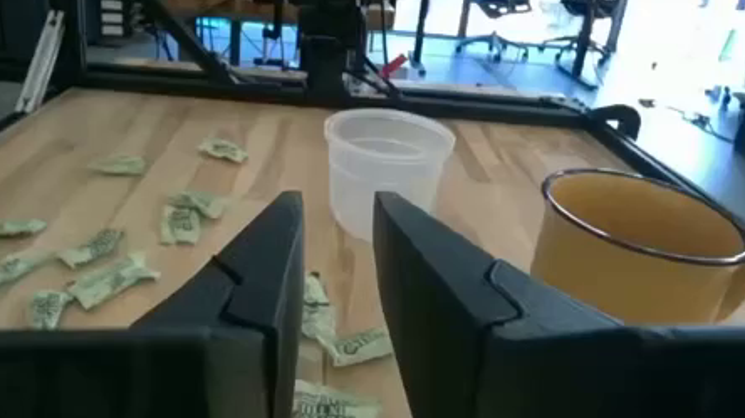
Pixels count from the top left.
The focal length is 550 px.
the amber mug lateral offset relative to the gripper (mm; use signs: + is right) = +168
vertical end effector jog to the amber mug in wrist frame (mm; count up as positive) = -102
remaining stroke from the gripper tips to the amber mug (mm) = 142
